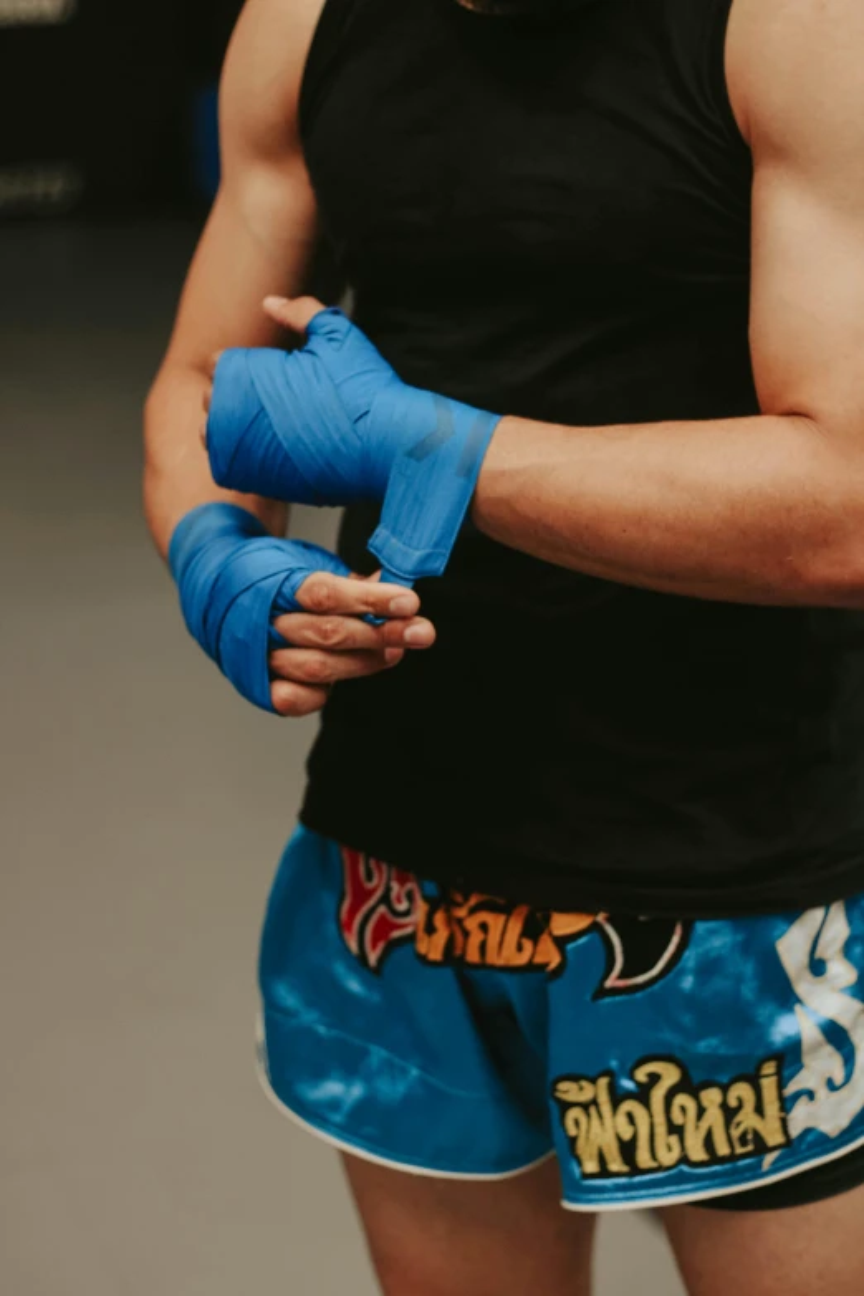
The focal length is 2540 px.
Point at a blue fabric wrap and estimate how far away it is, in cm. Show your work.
Location: (350, 441)
Endpoints: (217, 371), (469, 504)
Span in the image = √((469 − 217)² + (504 − 371)²) = 285 px
Physical span ≈ 16.5 cm
Depth = focal length × physical span / span in the image = 2540 × 16.5 / 285 = 147.1 cm
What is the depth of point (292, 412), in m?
1.480
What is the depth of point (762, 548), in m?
1.391
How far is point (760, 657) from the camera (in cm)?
149.5
